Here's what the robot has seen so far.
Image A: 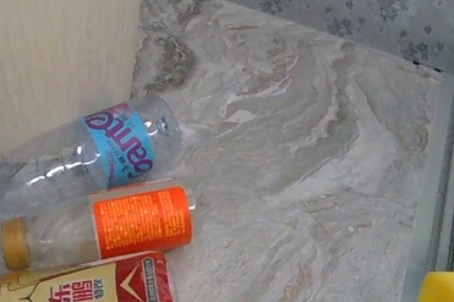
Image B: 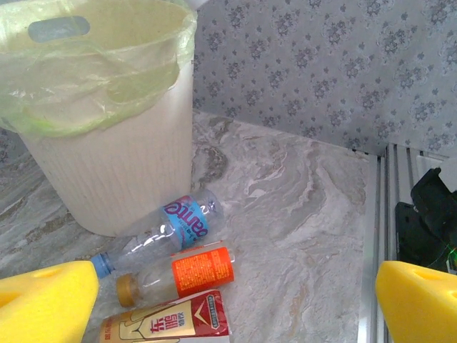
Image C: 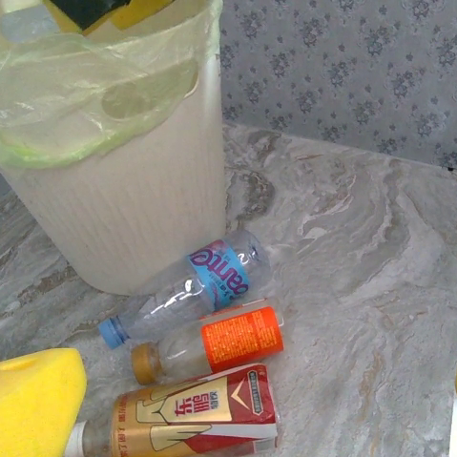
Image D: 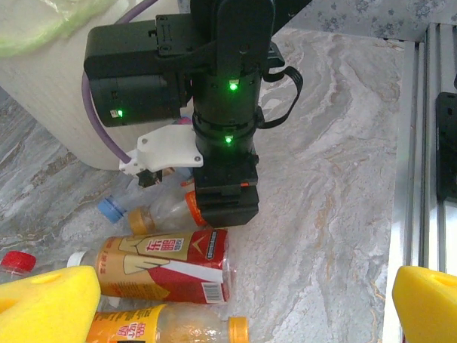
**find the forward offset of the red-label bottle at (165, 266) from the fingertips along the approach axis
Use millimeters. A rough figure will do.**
153 millimeters.

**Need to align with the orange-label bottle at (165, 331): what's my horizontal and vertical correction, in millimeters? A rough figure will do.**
71 millimeters to the left, then 174 millimeters down.

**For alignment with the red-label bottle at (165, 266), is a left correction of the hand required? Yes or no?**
Yes.

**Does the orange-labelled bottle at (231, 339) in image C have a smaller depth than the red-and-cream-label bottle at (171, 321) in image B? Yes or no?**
No.

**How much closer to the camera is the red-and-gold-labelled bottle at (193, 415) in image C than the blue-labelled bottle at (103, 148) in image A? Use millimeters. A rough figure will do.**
110 millimeters.

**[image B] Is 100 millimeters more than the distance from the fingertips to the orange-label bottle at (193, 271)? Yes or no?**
No.

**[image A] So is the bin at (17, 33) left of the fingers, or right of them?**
Left.

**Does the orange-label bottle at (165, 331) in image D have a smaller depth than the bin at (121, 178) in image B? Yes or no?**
Yes.

